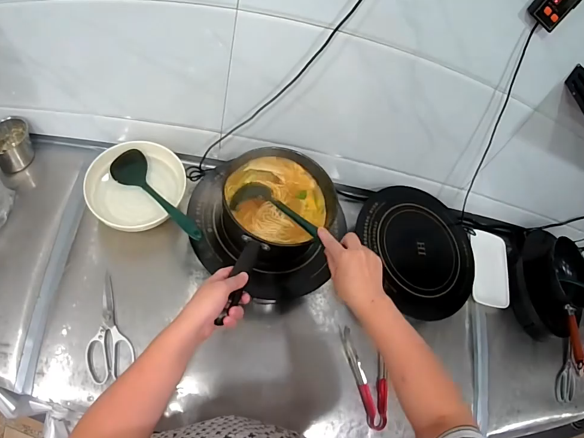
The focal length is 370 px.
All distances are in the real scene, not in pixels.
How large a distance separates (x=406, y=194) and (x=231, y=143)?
1.436ft

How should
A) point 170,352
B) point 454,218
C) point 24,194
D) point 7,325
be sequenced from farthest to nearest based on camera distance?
point 454,218, point 24,194, point 7,325, point 170,352

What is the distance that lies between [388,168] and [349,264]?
39.9cm

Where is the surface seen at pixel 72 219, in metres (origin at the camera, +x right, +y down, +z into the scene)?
(-0.480, 0.001, 0.707)

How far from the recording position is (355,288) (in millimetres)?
508

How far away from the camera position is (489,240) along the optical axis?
0.940 metres

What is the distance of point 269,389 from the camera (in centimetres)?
64.9

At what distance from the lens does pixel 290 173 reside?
0.721 m

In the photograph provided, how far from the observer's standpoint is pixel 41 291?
60.9 cm

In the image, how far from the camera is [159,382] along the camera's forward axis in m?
0.367

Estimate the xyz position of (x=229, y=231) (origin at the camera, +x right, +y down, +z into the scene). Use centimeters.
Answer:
(-12.0, 2.4, 69.9)

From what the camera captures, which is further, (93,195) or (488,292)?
(488,292)

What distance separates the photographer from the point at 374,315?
1.617 feet

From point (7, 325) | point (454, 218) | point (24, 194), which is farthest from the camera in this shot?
point (454, 218)

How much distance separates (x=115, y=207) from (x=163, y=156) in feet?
0.500

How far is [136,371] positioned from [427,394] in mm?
348

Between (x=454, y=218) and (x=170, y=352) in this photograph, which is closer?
(x=170, y=352)

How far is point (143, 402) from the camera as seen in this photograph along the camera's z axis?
339 mm

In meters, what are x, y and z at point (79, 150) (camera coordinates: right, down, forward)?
(-0.522, -0.176, 0.796)

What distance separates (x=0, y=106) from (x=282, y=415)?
946mm

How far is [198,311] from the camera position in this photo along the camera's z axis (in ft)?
1.444

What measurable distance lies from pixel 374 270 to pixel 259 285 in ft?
1.268
